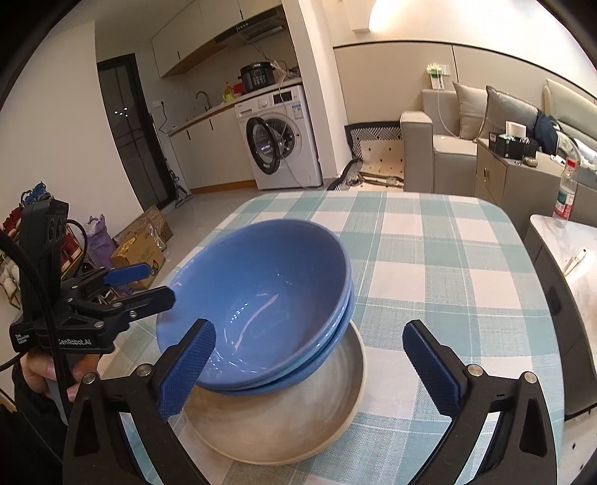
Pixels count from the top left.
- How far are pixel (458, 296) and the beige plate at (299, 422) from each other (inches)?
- Around 9 in
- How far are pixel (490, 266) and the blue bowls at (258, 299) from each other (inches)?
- Around 13 in
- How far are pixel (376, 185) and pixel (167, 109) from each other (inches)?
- Around 99 in
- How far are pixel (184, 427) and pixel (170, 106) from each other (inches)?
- Around 120 in
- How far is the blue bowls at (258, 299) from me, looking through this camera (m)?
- Around 0.23 m
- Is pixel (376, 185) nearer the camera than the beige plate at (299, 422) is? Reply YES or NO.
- NO
